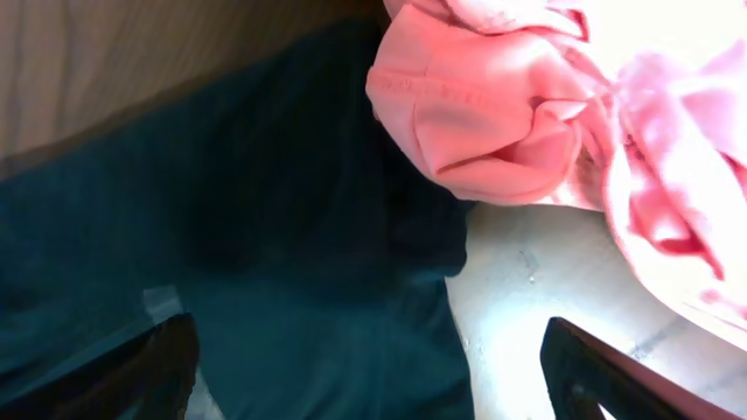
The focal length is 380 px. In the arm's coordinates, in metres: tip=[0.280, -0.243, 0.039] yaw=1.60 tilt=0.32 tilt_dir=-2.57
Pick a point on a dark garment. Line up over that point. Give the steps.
Dark garment: at (252, 200)
Where the gripper would land: (391, 282)
Gap right in the picture ≈ -0.055 m
Gap up in the picture ≈ 0.029 m
Picture right, in the arm's axes = (cos(yaw), sin(yaw)) = (cos(1.60), sin(1.60)) = (-0.029, 1.000)
Picture up, in the arm's axes = (-sin(yaw), cos(yaw)) = (-1.000, -0.029)
Move = gap right × picture right + gap up × picture up = -0.055 × (-0.029, 1.000) + 0.029 × (-1.000, -0.029) = (-0.027, -0.056) m
Goal = tip + move = (0.280, -0.243) + (-0.027, -0.056) = (0.253, -0.299) m
Length of the move = √((-0.027)² + (-0.056)²) = 0.062 m
Lined up to begin with (within 0.02 m)? 0.062 ≥ 0.02, so no
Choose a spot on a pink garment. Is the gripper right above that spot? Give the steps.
Pink garment: at (543, 112)
Where the gripper would land: (391, 282)
Gap right in the picture ≈ 0.040 m
Gap up in the picture ≈ 0.058 m
Picture right, in the arm's axes = (cos(yaw), sin(yaw)) = (cos(1.60), sin(1.60)) = (-0.029, 1.000)
Picture up, in the arm's axes = (-sin(yaw), cos(yaw)) = (-1.000, -0.029)
Move = gap right × picture right + gap up × picture up = 0.040 × (-0.029, 1.000) + 0.058 × (-1.000, -0.029) = (-0.059, 0.038) m
Goal = tip + move = (0.280, -0.243) + (-0.059, 0.038) = (0.221, -0.205) m
Length of the move = √((-0.059)² + 0.038²) = 0.070 m
Lined up (within 0.02 m)? 0.070 ≥ 0.02, so no
